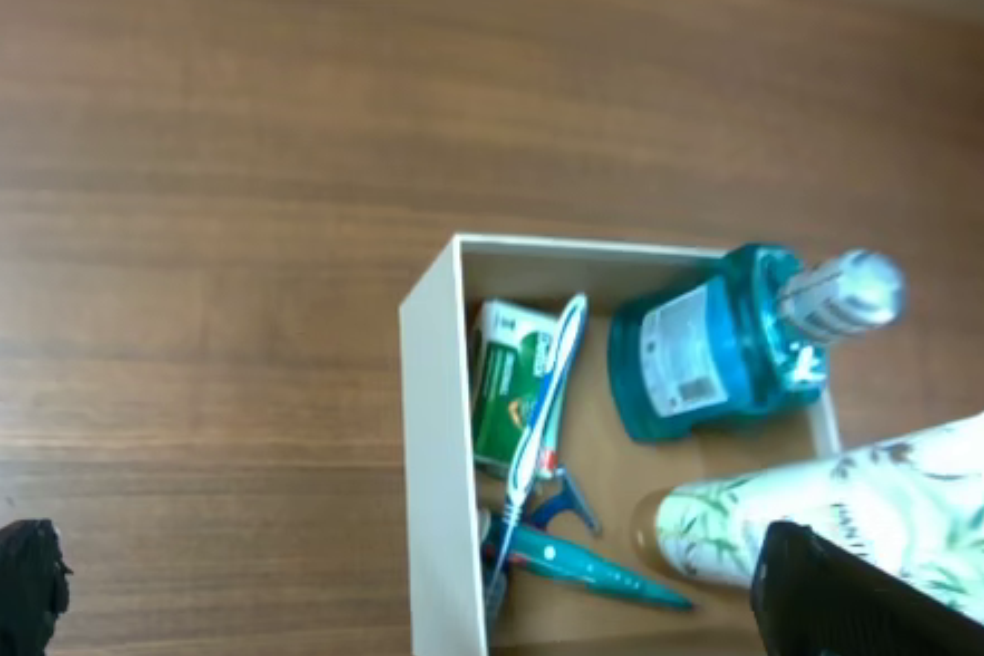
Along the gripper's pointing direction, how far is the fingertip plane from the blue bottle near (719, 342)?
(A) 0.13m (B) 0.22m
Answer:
(B) 0.22m
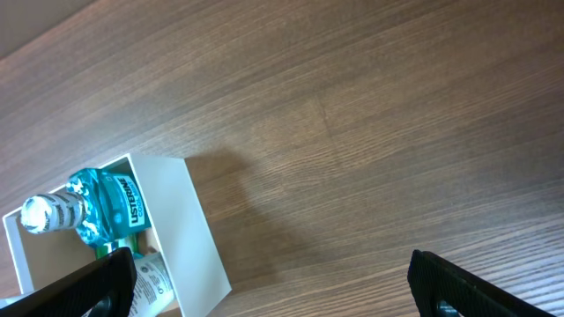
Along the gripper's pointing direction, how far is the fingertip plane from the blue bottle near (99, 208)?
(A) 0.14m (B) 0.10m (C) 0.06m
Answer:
(A) 0.14m
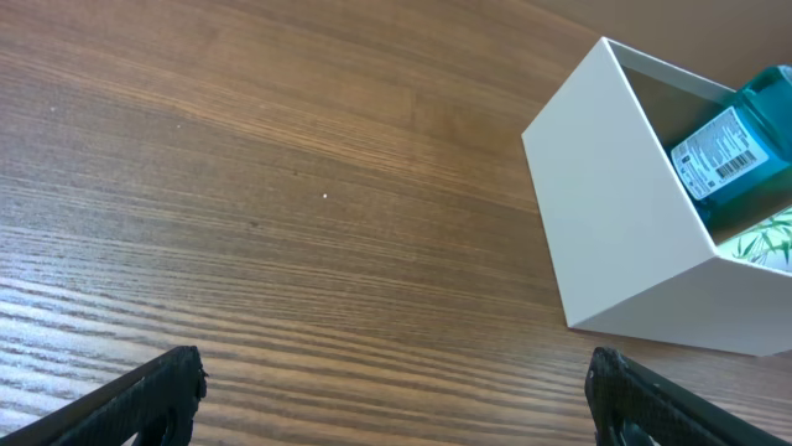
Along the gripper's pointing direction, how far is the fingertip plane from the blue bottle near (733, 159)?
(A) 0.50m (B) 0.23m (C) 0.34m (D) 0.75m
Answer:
(B) 0.23m
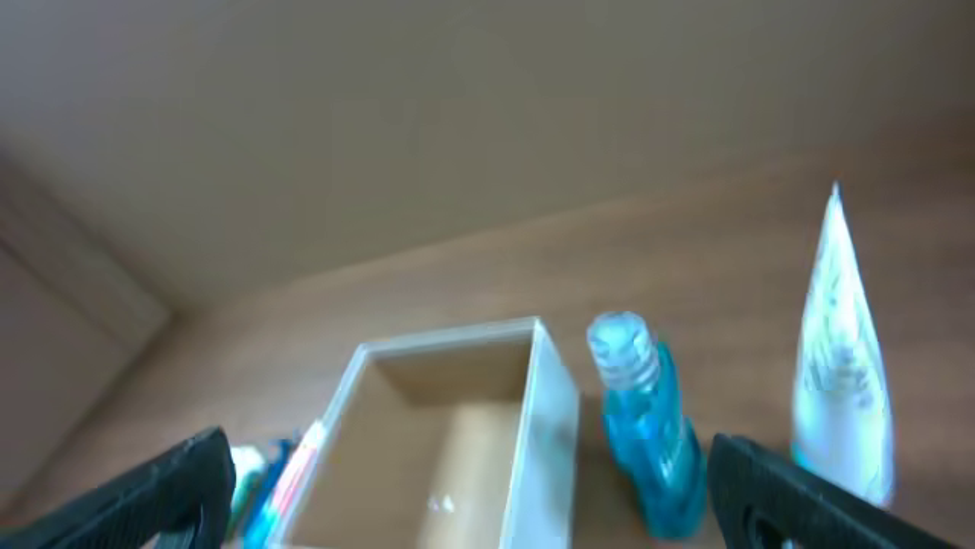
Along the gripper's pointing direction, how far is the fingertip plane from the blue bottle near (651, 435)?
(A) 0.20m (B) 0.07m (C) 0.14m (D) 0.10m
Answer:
(C) 0.14m
